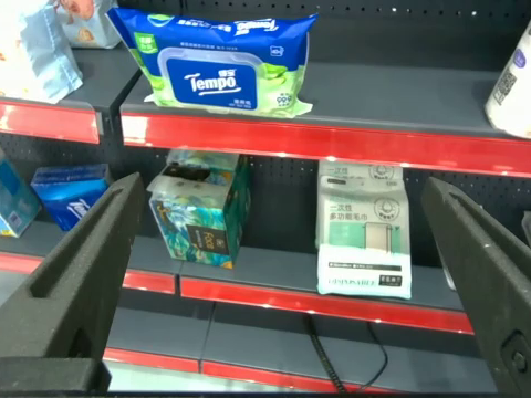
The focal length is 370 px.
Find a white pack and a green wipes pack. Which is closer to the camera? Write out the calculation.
White pack: at (87, 27), depth ≈ 48.3 cm
Green wipes pack: at (220, 66), depth ≈ 35.3 cm
Comparison: 35.3 < 48.3
Answer: green wipes pack
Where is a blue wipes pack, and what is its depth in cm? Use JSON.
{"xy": [71, 187], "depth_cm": 67.7}
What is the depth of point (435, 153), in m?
0.39
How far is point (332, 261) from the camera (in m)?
0.66
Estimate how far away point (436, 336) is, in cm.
95.0
